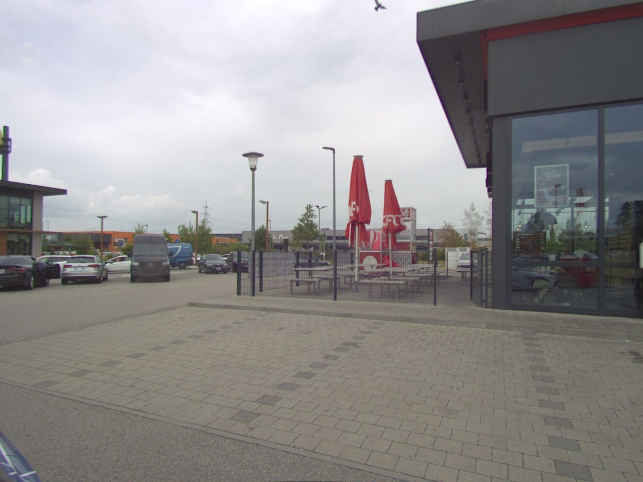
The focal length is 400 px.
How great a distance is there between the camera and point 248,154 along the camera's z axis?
38.5ft

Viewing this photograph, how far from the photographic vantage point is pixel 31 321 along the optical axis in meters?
7.89

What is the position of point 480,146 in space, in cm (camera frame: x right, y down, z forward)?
(727, -421, 1847)

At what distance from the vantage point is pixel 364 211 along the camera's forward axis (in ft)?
40.9

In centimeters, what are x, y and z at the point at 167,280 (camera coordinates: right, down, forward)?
(-838, 213, 2171)

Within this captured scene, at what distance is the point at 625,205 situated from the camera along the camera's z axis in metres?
36.0

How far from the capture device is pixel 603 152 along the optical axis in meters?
7.95

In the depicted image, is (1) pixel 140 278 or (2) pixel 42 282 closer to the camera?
(2) pixel 42 282

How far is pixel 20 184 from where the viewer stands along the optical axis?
45.1 metres

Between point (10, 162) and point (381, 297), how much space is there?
69.8 meters

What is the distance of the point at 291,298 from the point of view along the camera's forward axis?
10352 mm

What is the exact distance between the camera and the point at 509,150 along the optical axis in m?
8.62

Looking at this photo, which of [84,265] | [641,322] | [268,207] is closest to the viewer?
[641,322]

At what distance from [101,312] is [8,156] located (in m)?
67.3

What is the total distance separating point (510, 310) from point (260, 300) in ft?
18.3

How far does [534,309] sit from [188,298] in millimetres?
9091

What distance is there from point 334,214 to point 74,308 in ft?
35.1

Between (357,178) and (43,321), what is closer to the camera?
(43,321)

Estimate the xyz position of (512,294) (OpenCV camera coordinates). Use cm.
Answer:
(400, 109, 848)

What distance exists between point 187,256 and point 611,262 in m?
36.5

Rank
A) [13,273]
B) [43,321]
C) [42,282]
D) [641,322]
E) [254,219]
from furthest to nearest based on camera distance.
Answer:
[42,282]
[13,273]
[254,219]
[43,321]
[641,322]

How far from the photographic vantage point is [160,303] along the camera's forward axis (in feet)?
34.9
